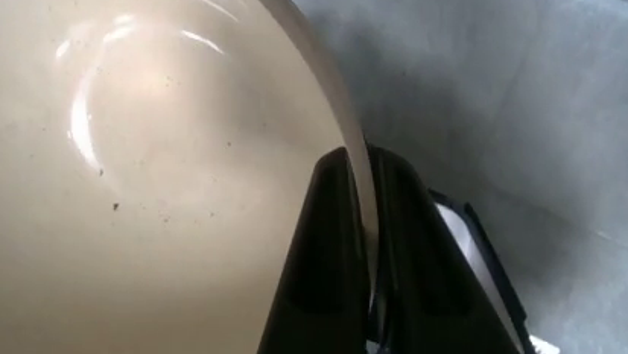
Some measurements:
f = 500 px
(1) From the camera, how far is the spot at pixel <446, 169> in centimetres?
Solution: 67.9
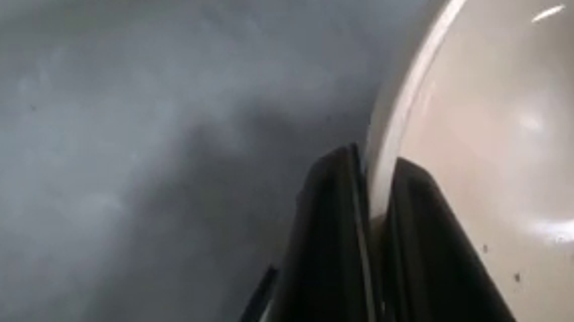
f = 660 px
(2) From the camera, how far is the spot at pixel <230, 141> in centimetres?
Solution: 70.0
